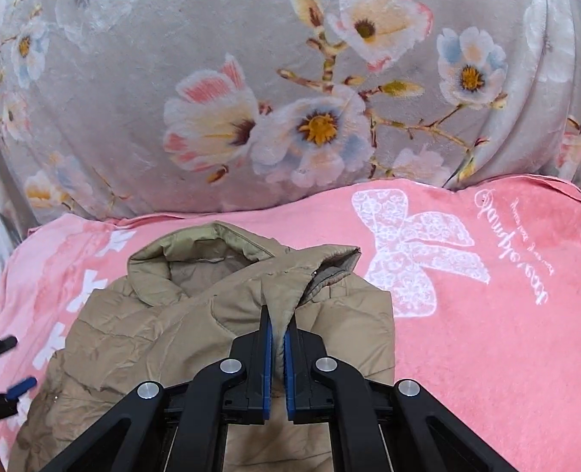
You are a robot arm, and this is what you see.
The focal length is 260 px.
Give the 3D distance separating point (x=487, y=277) and point (x=258, y=116). Report lengths in m.
Answer: 0.420 m
Find the grey flowered blanket and give the pixel.
Answer: (x=233, y=89)
